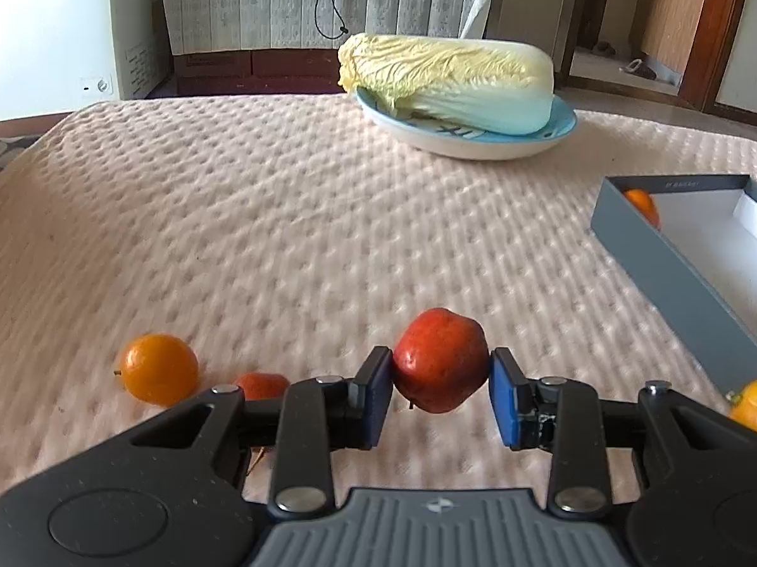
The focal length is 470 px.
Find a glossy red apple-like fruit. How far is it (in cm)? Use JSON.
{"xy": [442, 377], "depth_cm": 13.4}
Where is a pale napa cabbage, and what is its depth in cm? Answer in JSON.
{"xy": [453, 83], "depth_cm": 37.7}
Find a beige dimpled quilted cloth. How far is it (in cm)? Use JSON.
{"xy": [266, 232], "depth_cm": 27.4}
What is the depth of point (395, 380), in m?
0.14
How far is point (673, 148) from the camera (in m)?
0.48
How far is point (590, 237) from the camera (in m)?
0.31
